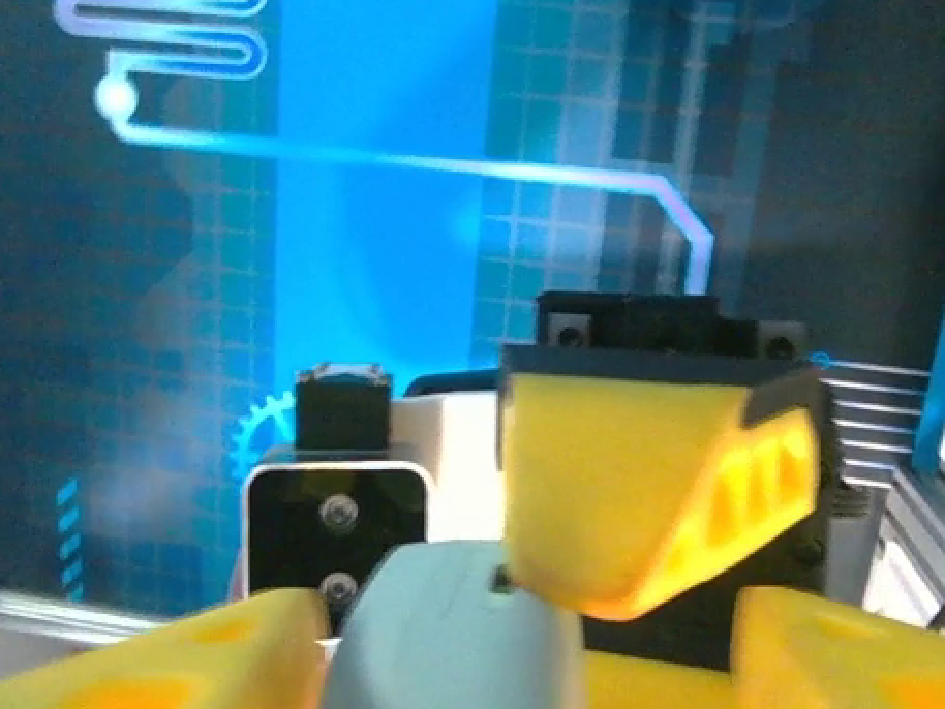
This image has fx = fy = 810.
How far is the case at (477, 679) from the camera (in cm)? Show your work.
Actual size ≈ 2.7 cm
Edge pixels: (327, 679), (582, 679)
Size in the image = 582 − 327 = 255 px
Distance = focal length × actual size ÷ size in the image = 810 × 2.7 ÷ 255 = 8.6 cm
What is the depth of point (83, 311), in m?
0.799
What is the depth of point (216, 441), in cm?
81.3
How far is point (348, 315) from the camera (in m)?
0.764
